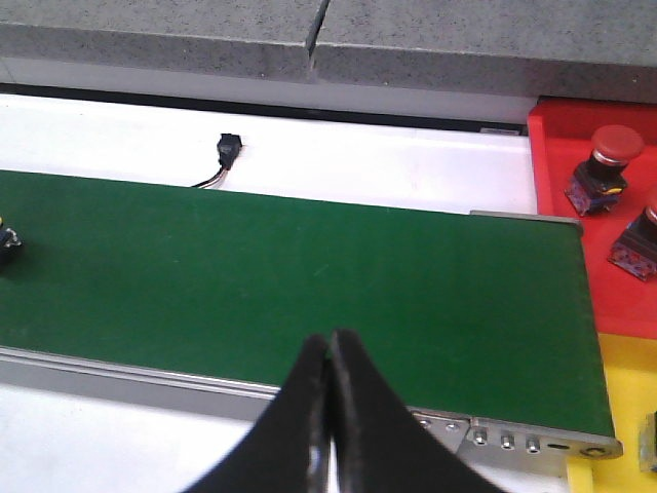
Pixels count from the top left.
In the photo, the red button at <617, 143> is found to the right of the gripper.
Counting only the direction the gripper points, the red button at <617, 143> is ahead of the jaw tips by 11.8 inches.
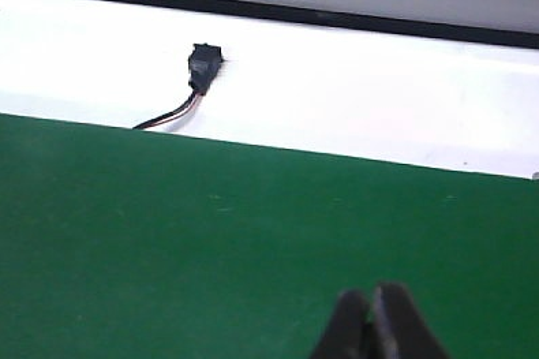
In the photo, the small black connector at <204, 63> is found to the left of the gripper.
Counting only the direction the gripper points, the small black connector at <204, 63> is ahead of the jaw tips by 15.0 inches.
